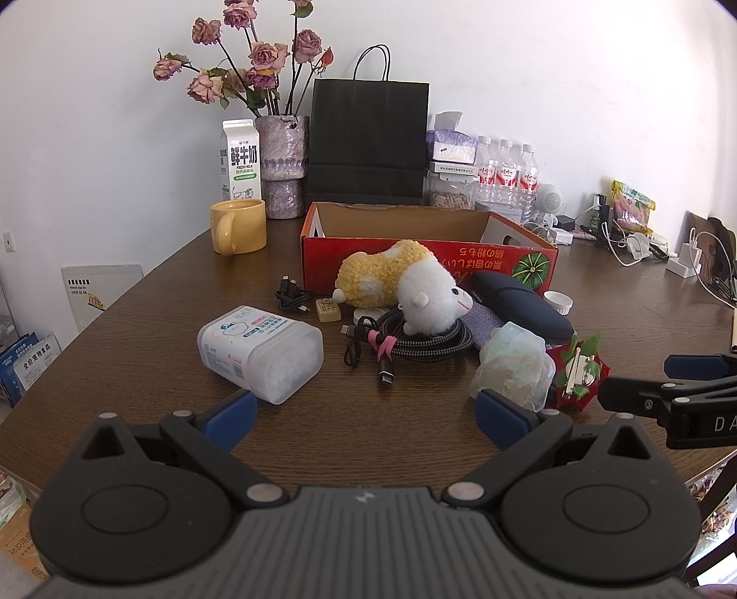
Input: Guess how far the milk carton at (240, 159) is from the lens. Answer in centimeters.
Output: 63.6cm.
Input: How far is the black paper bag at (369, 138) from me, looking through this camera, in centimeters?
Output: 68.3cm.
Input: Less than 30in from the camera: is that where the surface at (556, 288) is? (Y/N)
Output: Y.
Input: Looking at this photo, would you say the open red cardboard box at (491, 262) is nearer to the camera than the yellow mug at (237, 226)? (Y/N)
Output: Y.
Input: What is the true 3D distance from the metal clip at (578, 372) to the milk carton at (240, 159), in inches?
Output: 27.2in.
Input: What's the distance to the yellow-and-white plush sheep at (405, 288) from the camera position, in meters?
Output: 0.306m.
